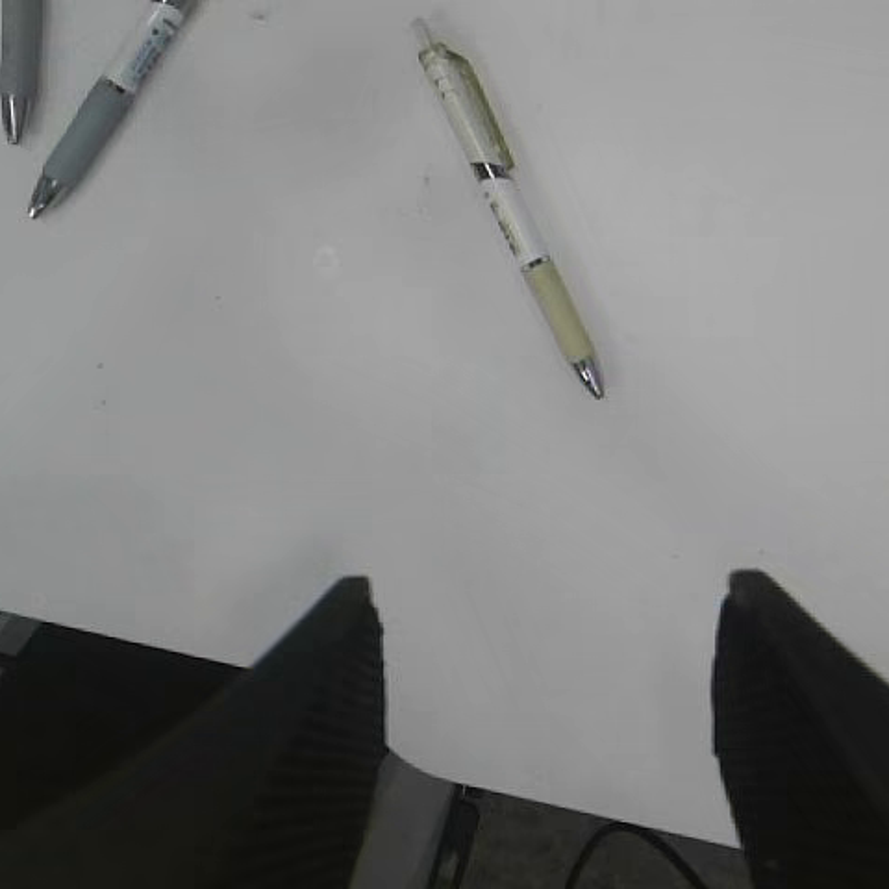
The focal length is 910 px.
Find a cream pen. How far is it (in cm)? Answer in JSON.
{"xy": [510, 204], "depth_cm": 32.7}
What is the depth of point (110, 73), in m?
0.320
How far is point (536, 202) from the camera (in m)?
0.336
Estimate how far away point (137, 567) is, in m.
0.342
